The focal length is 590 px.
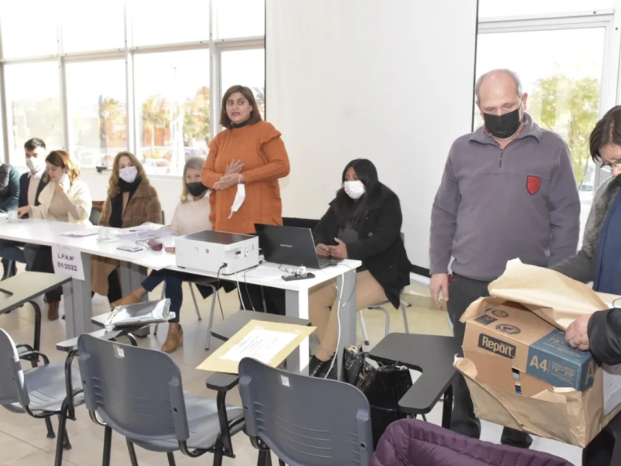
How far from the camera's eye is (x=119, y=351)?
1.79 metres

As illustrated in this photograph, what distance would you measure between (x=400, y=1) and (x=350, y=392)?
357 cm

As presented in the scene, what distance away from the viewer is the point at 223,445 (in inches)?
70.4

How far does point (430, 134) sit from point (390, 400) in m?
2.80

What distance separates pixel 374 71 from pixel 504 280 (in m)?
3.36

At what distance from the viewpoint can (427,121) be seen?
4252 millimetres

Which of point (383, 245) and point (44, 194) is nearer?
point (383, 245)

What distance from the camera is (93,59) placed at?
23.2ft

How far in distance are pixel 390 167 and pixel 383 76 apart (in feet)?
2.27

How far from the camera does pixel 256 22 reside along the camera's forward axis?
18.8 ft

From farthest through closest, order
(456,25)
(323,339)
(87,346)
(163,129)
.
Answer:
(163,129) > (456,25) > (323,339) > (87,346)

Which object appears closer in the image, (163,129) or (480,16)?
(480,16)

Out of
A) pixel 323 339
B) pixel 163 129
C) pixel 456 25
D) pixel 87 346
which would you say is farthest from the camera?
pixel 163 129

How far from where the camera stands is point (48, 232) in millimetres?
3992

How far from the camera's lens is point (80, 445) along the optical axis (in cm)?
258

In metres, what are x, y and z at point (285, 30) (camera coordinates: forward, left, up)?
(5.01, 0.21, 1.73)

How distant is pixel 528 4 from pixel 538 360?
354 centimetres

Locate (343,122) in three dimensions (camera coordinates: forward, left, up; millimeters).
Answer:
(4707, -267, 885)

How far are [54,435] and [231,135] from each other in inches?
76.1

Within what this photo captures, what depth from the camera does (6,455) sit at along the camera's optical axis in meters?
2.51

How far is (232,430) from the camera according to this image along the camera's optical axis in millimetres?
1793

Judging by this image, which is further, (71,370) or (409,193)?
(409,193)

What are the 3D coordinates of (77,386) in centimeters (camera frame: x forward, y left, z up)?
(220, 87, -57)
